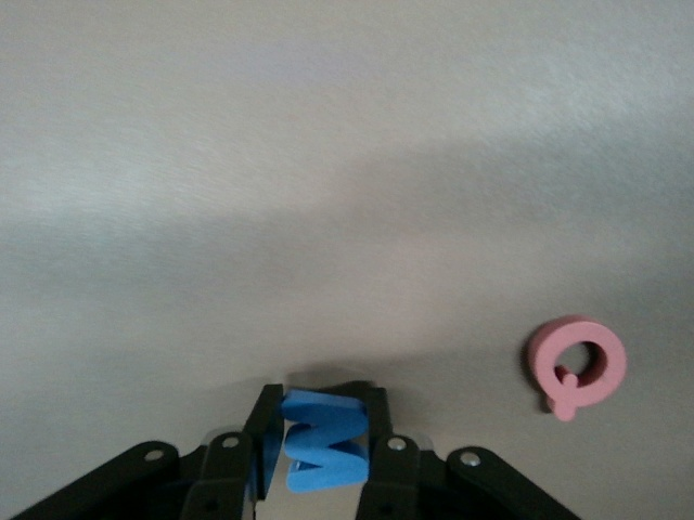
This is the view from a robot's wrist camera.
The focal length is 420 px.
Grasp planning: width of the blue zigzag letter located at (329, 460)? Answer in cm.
2.4
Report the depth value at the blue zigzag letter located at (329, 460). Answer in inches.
5.8
